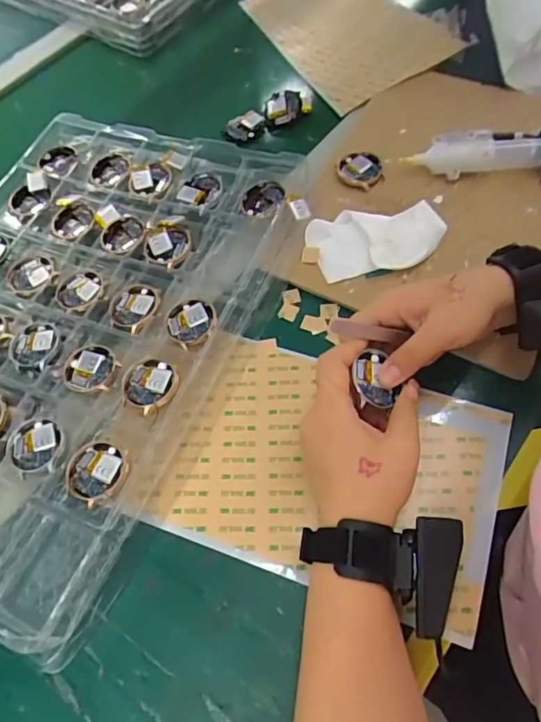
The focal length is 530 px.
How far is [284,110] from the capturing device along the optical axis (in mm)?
585

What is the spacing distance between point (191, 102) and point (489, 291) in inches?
22.21

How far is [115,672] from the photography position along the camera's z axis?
0.345 metres

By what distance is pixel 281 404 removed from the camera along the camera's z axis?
426 millimetres

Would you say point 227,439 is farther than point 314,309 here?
No

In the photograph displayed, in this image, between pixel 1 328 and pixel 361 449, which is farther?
pixel 1 328

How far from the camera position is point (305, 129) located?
0.589 metres

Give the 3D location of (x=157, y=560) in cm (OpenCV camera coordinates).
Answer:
(-8.1, 14.3, 37.7)

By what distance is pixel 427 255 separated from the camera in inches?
18.36

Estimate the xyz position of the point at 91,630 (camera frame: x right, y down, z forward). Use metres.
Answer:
(-0.120, 0.181, 0.353)

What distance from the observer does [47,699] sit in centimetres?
34.1

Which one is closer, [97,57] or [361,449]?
[361,449]

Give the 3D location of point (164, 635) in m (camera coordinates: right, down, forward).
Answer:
(-0.071, 0.184, 0.353)

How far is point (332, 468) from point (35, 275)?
1.107 ft

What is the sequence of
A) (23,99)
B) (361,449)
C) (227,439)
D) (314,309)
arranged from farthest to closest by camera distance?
(23,99) > (314,309) > (227,439) > (361,449)

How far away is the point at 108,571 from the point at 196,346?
0.177m

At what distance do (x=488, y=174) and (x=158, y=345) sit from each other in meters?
0.356

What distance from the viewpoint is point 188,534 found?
1.256ft

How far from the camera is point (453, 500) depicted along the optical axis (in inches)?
14.98

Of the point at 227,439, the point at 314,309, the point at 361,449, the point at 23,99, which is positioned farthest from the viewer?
the point at 23,99

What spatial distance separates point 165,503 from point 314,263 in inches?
9.57

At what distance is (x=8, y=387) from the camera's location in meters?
0.441

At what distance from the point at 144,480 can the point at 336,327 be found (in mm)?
185
